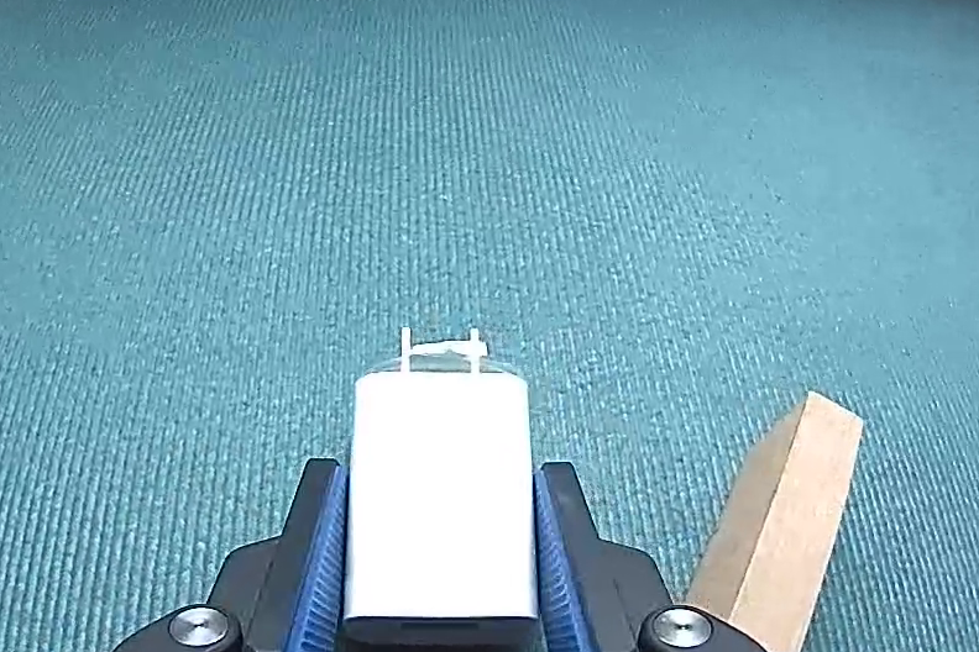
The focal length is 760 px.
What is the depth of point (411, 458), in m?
0.116
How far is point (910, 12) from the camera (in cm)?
30.5
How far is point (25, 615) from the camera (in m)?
0.113
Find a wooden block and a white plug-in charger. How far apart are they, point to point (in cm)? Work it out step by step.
Wooden block: pixel (758, 577), depth: about 10.3 cm
White plug-in charger: pixel (443, 509), depth: about 11.0 cm
Offset in the image plane: about 5.0 cm
Depth offset = 11.0 - 10.3 = 0.7 cm
Distance = sqrt(offset in the image plane^2 + depth offset^2) = sqrt(5.0^2 + 0.7^2) = 5.0 cm
